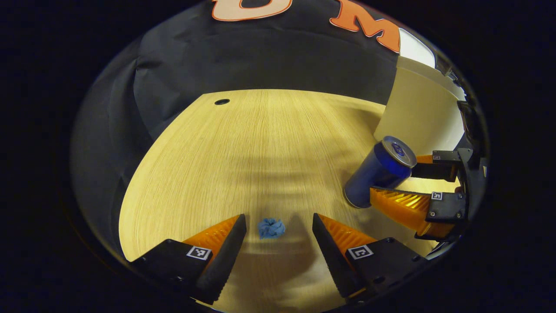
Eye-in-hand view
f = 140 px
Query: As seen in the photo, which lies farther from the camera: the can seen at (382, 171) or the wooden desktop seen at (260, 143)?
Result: The wooden desktop.
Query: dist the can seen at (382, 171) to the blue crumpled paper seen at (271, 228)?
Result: About 14.3 cm.
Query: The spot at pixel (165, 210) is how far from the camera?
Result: About 13.9 cm.
